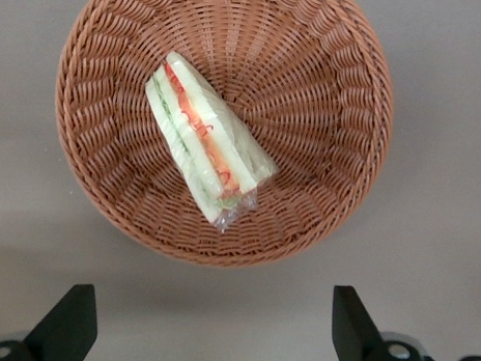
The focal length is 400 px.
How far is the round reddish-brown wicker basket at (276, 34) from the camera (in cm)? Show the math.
True size ~ 28.8 cm
Opposite edges: (66, 155), (381, 50)
Size in the image = sqrt((381 - 66)**2 + (155 - 50)**2) = 332 px
Distance from the camera = focal length * true size / size in the image = 400 * 28.8 / 332 = 34.7 cm
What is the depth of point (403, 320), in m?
0.495
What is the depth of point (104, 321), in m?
0.502
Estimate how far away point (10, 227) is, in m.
0.454
